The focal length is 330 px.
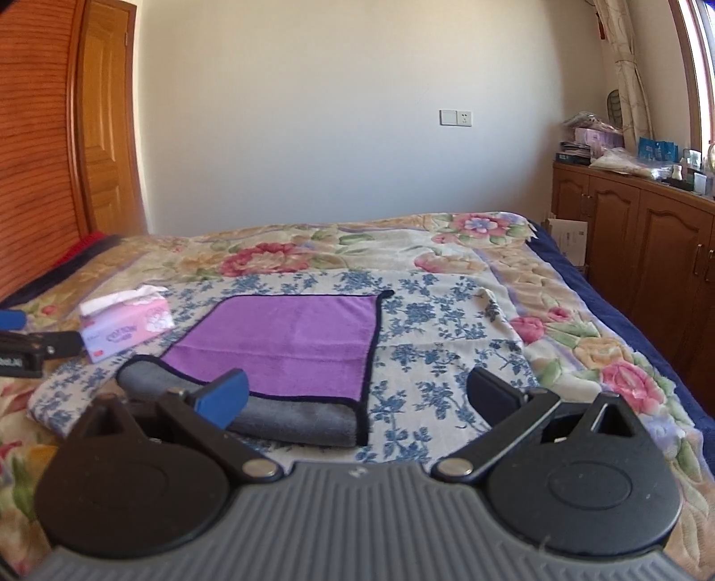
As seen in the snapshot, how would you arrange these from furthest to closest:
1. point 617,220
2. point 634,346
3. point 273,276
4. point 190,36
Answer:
1. point 190,36
2. point 617,220
3. point 273,276
4. point 634,346

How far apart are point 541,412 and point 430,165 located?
177.0 cm

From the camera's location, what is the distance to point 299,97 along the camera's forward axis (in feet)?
5.08

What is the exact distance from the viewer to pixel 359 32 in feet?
4.50

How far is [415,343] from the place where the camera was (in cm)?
42.3

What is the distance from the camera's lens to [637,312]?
37.38 inches

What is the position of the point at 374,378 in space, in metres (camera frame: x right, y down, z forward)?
(0.017, 0.095, 0.360)

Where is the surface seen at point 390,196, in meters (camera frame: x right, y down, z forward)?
(0.168, -0.526, 1.748)

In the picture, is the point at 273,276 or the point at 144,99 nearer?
the point at 273,276

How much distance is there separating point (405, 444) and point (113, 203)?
2062mm

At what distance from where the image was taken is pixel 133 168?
5.372 ft

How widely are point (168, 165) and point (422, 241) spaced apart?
174.4 centimetres

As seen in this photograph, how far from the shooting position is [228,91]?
1533 mm

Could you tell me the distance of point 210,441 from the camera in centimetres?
6.3

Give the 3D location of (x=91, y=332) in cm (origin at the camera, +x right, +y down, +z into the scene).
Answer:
(-39.5, 5.9, 36.7)

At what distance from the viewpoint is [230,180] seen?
1.76 metres

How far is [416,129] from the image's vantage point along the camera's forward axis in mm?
1584

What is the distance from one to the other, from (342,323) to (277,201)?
59.45 inches

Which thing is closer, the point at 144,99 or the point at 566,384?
the point at 566,384

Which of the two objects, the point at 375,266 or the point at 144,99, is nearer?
the point at 375,266

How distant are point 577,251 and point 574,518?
1.68 m

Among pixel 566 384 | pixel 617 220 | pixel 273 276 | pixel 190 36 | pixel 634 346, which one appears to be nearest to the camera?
pixel 566 384

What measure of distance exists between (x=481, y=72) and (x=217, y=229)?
1790 millimetres
